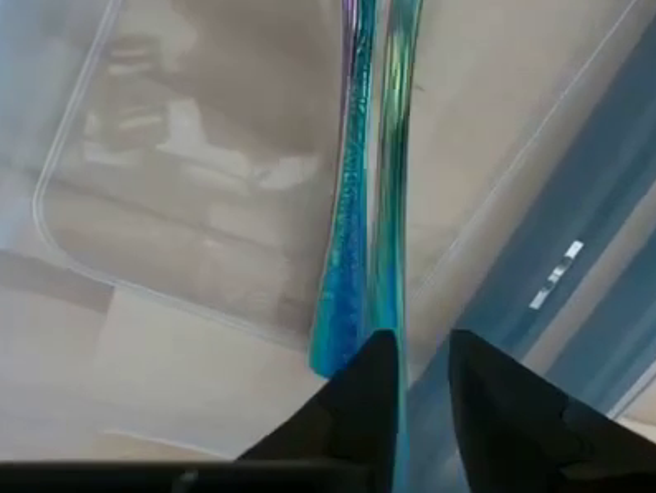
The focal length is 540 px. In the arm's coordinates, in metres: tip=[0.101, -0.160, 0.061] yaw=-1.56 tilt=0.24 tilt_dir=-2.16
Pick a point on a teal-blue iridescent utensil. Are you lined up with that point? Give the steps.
Teal-blue iridescent utensil: at (352, 199)
Spot straight below the gripper: (377, 225)
Gap right in the picture ≈ -0.007 m
Gap up in the picture ≈ 0.008 m
Picture right, in the arm's axes = (cos(yaw), sin(yaw)) = (cos(-1.56), sin(-1.56)) = (0.011, -1.000)
Picture up, in the arm's axes = (-sin(yaw), cos(yaw)) = (1.000, 0.011)
Move = gap right × picture right + gap up × picture up = -0.007 × (0.011, -1.000) + 0.008 × (1.000, 0.011) = (0.008, 0.007) m
Goal = tip + move = (0.101, -0.160) + (0.008, 0.007) = (0.109, -0.153) m
Length of the move = √(0.008² + 0.007²) = 0.011 m
Lined up (within 0.02 m)? 0.011 < 0.02, so yes
